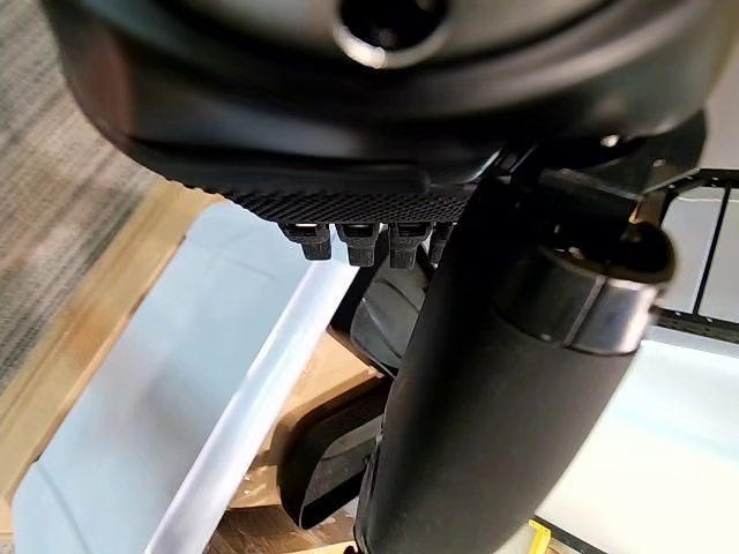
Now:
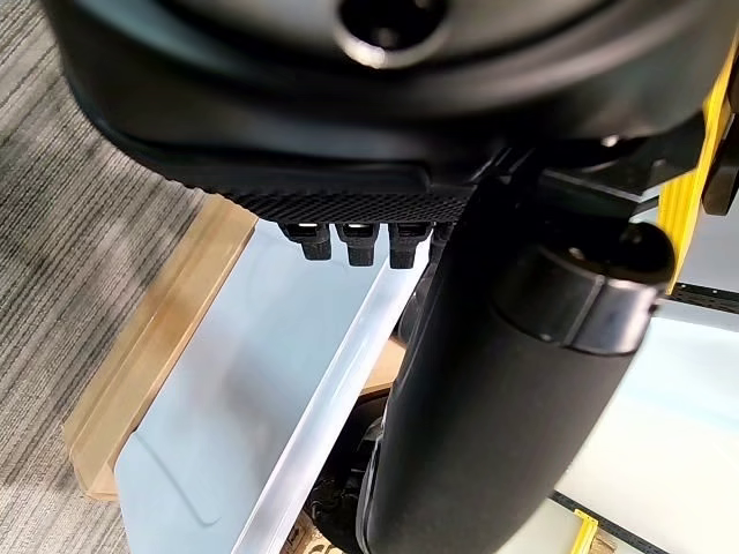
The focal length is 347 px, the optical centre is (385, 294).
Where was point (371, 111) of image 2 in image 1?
on the gripper
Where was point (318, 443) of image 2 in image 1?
[223, 468]
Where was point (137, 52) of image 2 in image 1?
on the gripper
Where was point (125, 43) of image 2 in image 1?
on the gripper
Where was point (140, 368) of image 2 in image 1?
[50, 389]
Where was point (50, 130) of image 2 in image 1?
out of view
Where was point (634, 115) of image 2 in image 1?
on the gripper
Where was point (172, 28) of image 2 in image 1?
on the gripper
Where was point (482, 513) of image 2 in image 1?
on the gripper
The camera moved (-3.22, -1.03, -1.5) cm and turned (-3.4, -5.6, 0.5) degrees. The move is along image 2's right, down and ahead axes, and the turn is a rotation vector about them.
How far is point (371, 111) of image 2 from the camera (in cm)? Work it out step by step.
In image 1: it moves with the camera, so can't triangulate
Estimated depth ≈ 5.0 cm
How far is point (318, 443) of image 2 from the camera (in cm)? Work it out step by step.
In image 1: (223, 468)
Lens distortion: small
Corrected for the turn = (223, 468) rotated by (3.4, 5.6, -0.5) degrees = (268, 438)
Parallax in x = 268 − 318 = -50 px
Pixels from centre = 268 − 385 = -117 px
Depth = (focal length × move right − pixels from centre × move ahead) ÷ parallax = (347 × (-3.22) − (-117) × (-1.5)) ÷ (-50) = (-1117.34 − 175.5) ÷ (-50) = -1292.84 ÷ (-50) = 25.9 cm
